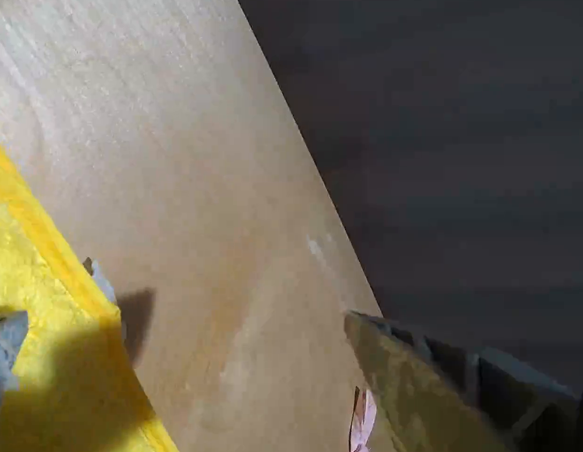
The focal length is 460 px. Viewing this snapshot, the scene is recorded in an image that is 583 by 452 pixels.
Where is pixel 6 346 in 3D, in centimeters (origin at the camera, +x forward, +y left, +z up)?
(9.5, 6.5, -2.9)

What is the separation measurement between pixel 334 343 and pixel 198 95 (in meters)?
0.195

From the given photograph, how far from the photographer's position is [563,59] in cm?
70.3

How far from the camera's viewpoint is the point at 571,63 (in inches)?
27.62

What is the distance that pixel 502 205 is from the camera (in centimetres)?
90.8

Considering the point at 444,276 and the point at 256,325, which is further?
the point at 444,276

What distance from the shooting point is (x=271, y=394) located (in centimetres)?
26.0

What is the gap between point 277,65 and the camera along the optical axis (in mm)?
887

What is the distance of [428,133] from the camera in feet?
2.862

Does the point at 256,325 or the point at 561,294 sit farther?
the point at 561,294

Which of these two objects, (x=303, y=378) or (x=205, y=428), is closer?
(x=205, y=428)

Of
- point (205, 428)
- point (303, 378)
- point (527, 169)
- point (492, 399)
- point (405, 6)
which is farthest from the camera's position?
point (527, 169)

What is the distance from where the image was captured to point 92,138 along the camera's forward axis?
16.9 centimetres

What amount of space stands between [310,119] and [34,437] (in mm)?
871

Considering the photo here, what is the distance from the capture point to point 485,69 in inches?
29.82

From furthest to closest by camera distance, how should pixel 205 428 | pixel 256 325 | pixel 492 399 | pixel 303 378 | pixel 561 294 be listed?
pixel 561 294 → pixel 303 378 → pixel 256 325 → pixel 205 428 → pixel 492 399

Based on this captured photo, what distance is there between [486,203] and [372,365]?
2.915ft

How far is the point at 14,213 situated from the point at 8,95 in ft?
0.150

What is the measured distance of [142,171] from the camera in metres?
0.191

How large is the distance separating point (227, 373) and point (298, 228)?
0.105 meters

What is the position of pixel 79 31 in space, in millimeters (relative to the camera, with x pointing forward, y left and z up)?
(166, 83, 79)

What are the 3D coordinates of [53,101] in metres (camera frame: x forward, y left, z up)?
(0.155, 0.087, 0.046)

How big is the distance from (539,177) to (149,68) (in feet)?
2.698
